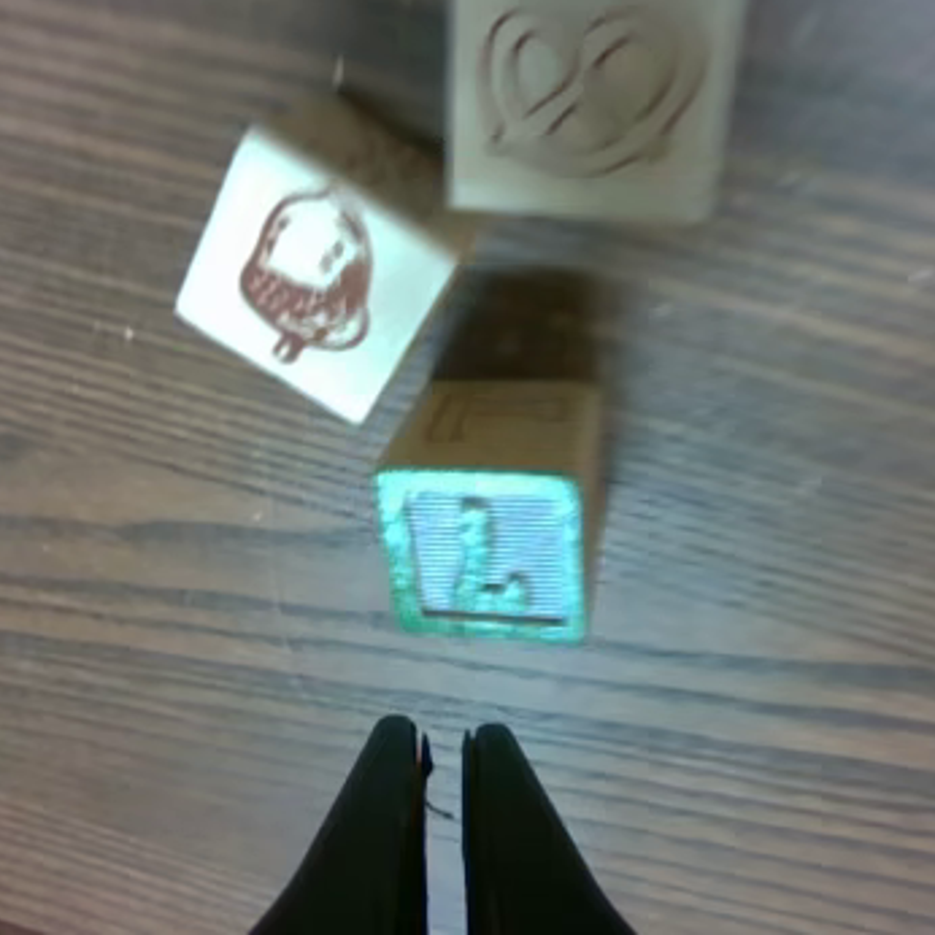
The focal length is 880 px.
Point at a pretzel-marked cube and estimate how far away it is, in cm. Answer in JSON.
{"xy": [490, 466], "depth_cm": 12.0}
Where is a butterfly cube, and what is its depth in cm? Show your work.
Position in the image: (593, 41)
Edge pixels: (456, 87), (731, 92)
Span in the image = √((731 − 456)² + (92 − 87)²) = 275 px
True span ≈ 2.9 cm
Depth = focal length × true span / span in the image = 880 × 2.9 / 275 = 9.3 cm
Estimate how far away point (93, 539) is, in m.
0.18
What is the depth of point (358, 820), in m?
0.07
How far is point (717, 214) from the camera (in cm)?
12.6
